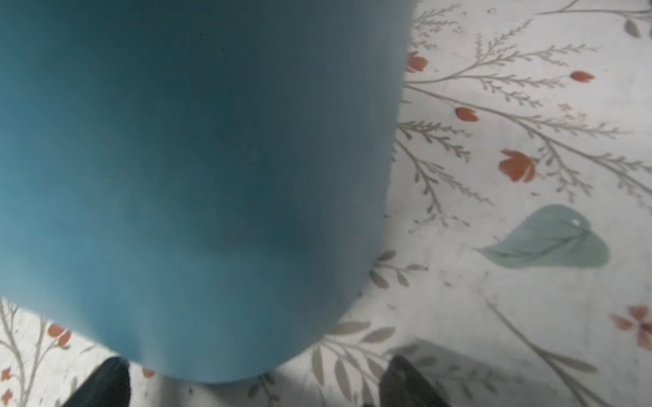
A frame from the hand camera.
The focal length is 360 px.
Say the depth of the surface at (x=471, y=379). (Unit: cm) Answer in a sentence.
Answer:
The surface at (x=471, y=379) sits about 10.7 centimeters away.
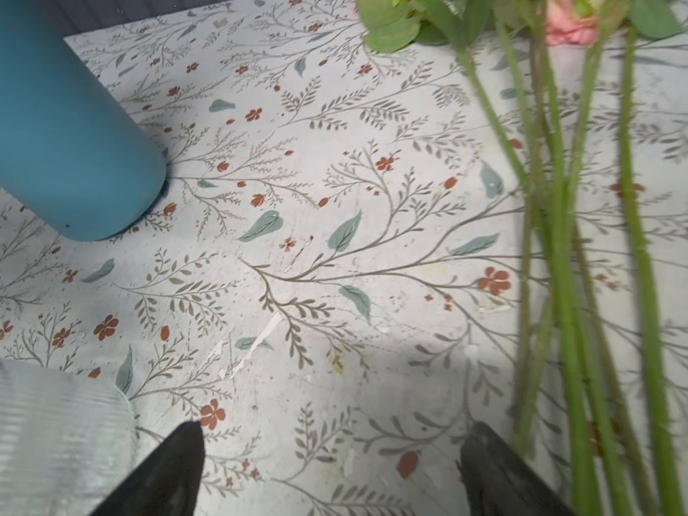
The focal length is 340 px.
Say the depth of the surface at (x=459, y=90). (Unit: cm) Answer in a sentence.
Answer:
The surface at (x=459, y=90) sits about 26.0 centimeters away.
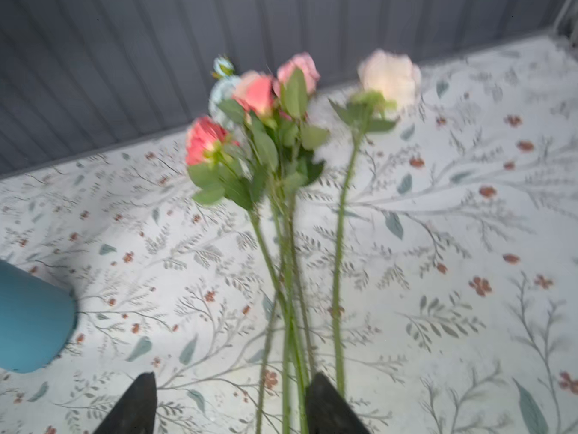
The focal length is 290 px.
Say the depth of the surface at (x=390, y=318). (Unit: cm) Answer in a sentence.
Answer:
The surface at (x=390, y=318) sits about 29.1 centimeters away.
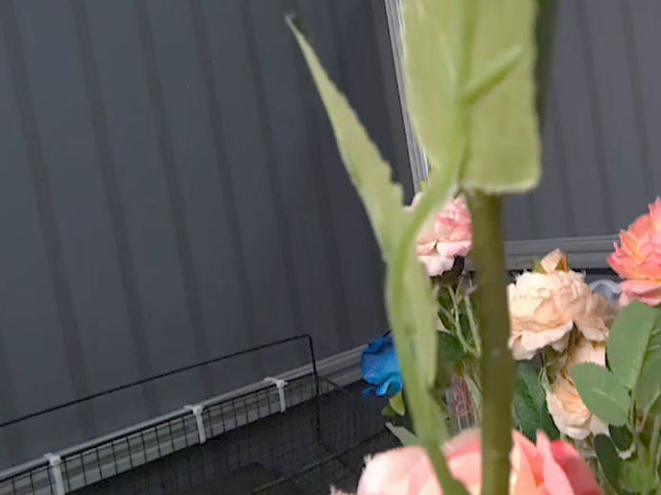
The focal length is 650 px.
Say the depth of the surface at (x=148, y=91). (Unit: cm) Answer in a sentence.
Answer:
The surface at (x=148, y=91) sits about 72.6 centimeters away.
